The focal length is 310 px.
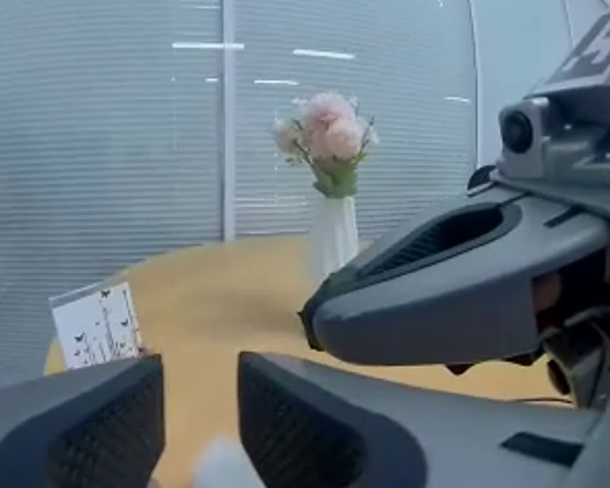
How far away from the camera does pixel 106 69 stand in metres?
0.696

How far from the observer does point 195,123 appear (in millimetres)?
853

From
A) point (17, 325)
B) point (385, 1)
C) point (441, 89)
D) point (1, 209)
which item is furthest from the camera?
point (441, 89)

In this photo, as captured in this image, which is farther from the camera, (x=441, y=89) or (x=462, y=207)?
(x=441, y=89)

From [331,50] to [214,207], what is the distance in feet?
2.212

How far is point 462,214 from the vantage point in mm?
139

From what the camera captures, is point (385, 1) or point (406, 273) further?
point (385, 1)

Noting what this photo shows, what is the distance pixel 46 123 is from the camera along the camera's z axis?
66.3 cm

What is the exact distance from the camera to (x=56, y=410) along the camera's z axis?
5.6cm

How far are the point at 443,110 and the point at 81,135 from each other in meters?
1.355

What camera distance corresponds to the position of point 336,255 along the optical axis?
0.434m

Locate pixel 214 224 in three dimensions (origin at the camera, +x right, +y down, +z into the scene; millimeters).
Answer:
(-285, -59, 961)

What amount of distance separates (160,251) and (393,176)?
886 mm

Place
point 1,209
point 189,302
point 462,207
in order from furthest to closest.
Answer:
1. point 1,209
2. point 189,302
3. point 462,207

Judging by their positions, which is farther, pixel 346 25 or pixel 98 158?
pixel 346 25

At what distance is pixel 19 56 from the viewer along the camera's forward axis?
1.851 feet

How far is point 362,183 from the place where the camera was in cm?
114.6

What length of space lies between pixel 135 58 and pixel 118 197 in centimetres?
43.7

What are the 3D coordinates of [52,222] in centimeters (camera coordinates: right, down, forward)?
(-76.3, -4.5, 75.0)

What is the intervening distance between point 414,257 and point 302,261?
2.244 ft

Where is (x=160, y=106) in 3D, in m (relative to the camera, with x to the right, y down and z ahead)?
(-0.417, -0.411, 0.796)

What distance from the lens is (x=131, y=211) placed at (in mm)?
845

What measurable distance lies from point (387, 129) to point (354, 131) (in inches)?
34.30
